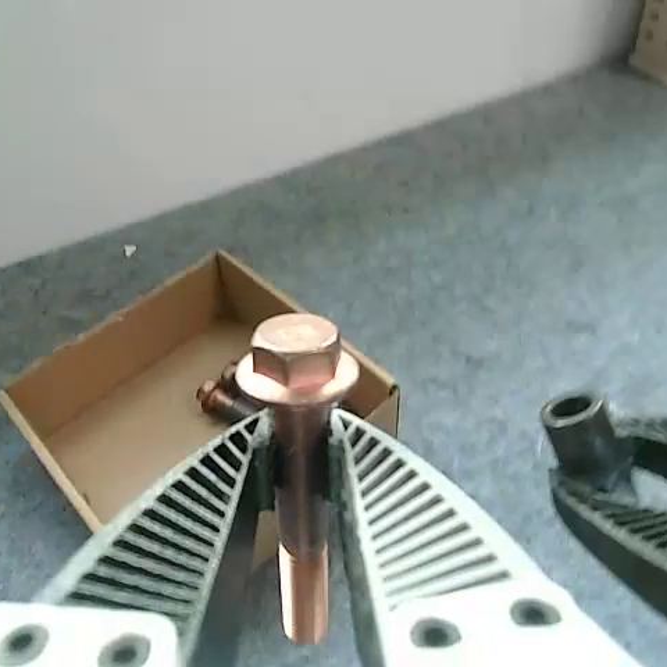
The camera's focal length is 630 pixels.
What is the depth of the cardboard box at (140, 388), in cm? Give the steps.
Physical size ≈ 15.6 cm
Opposite edges: (43, 464), (273, 287)
Apparent size = √((273 − 43)² + (464 − 287)²) = 290 px
Depth = focal length × physical size / apparent size = 630 × 15.6 / 290 = 33.9 cm
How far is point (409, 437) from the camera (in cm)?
35.3
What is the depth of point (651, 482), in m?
0.327
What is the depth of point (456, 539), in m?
0.091
